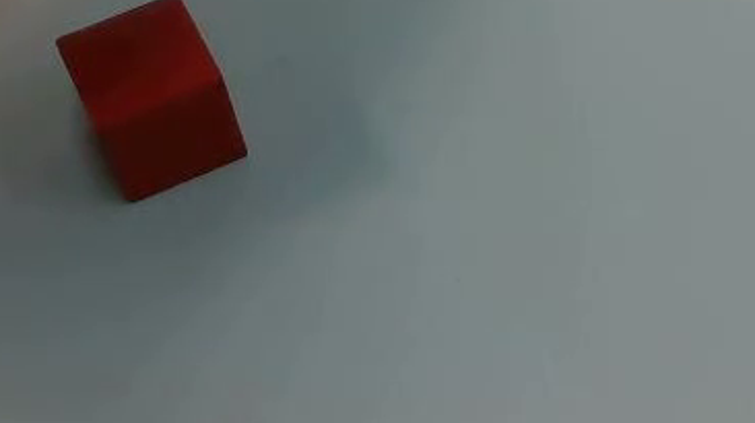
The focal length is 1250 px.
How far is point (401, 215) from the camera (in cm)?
46.8
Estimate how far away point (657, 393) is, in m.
0.416
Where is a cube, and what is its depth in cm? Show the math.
Pixel: (151, 95)
Edge pixels: (120, 13), (187, 180)
Size in pixels = √((187 - 120)² + (180 - 13)²) = 180 px
Actual size ≈ 6.7 cm
Depth = focal length · actual size / size in pixels = 1250 · 6.7 / 180 = 46.5 cm
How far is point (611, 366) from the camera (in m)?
0.424
